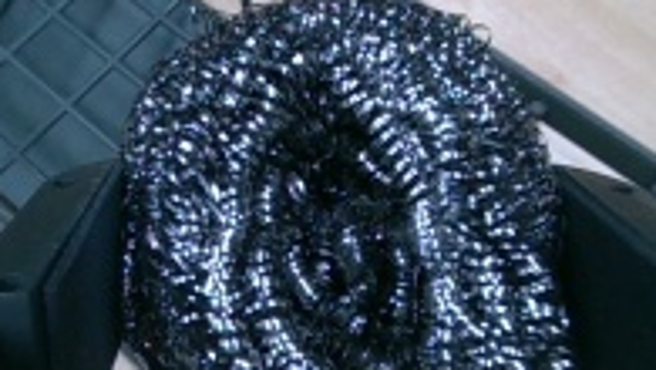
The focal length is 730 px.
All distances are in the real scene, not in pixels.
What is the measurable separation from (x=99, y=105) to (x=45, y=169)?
26 mm

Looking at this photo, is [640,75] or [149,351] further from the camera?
[640,75]

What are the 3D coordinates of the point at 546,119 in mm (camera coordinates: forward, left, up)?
(146, -42, 13)

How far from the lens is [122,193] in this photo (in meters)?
0.094

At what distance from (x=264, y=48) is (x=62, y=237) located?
0.112 ft

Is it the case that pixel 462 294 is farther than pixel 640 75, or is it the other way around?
pixel 640 75

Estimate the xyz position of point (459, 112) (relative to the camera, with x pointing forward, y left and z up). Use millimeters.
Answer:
(90, -16, 9)

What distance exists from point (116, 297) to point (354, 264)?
31 millimetres

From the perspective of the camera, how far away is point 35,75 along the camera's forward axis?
0.232 m

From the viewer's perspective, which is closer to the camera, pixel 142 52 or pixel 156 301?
pixel 156 301

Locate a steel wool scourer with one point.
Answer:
[344, 243]

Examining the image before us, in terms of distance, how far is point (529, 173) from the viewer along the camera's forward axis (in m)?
0.090

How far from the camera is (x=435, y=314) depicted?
0.084 meters

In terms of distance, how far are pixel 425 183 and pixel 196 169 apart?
27mm

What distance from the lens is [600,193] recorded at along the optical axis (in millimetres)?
95

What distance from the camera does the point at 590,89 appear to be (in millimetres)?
259

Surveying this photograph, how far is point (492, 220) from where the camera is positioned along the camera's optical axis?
0.087 meters

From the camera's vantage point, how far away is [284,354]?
8.2 centimetres
